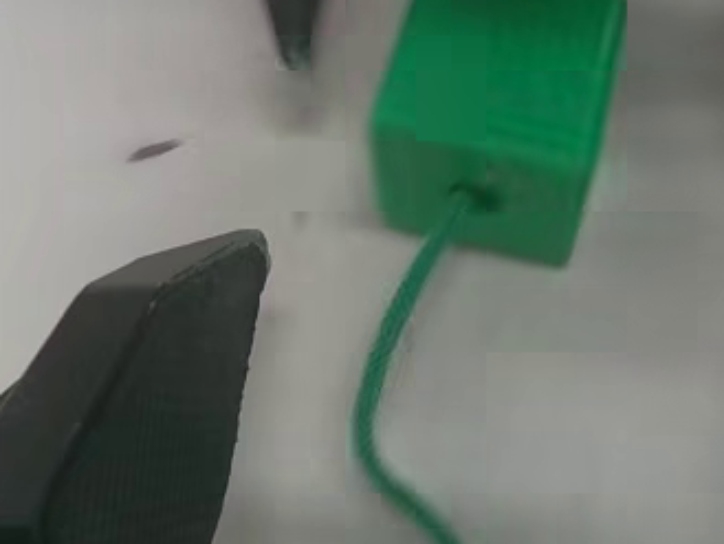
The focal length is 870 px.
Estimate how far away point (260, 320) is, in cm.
11.2
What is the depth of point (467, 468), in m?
0.104
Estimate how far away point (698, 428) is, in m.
0.108
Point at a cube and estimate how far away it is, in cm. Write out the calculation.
Location: (498, 82)
Edge pixels: (384, 82), (605, 132)
Size in the image = √((605 − 384)² + (132 − 82)²) = 227 px
Physical size ≈ 2.8 cm
Depth = focal length × physical size / size in the image = 870 × 2.8 / 227 = 10.7 cm
